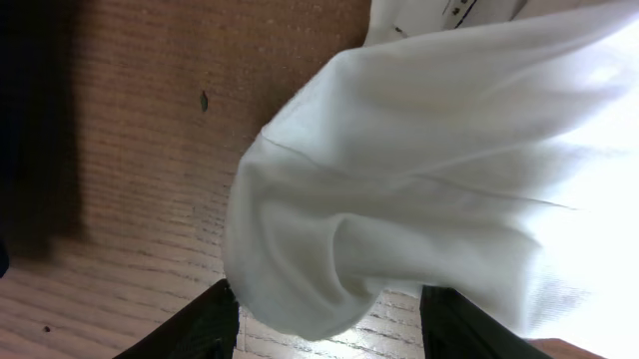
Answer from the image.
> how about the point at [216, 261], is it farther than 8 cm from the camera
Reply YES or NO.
YES
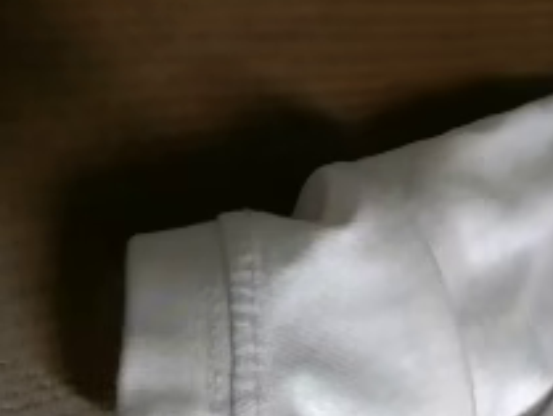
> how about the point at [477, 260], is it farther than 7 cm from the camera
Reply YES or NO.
YES
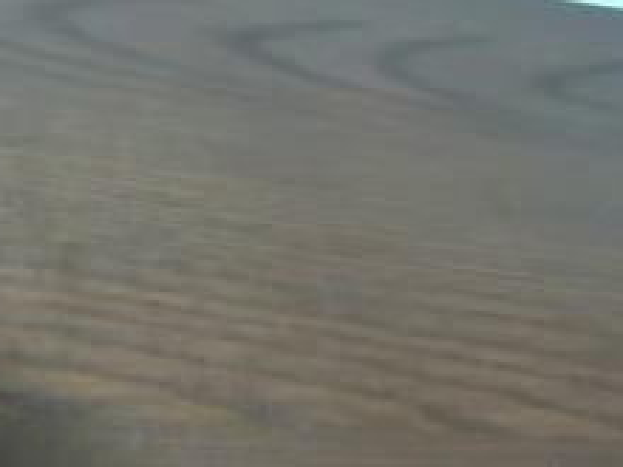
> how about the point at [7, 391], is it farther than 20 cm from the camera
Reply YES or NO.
YES
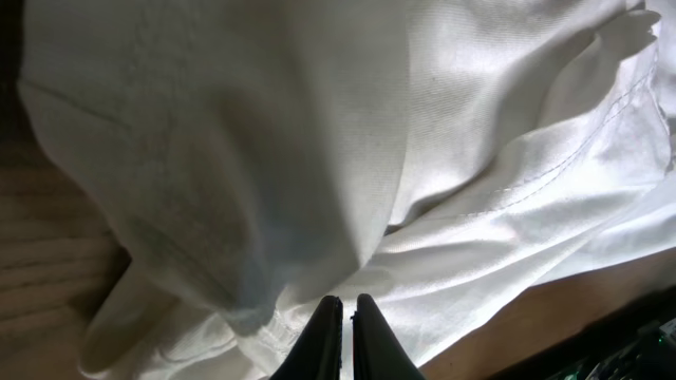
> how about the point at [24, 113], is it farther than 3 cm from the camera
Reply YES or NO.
YES
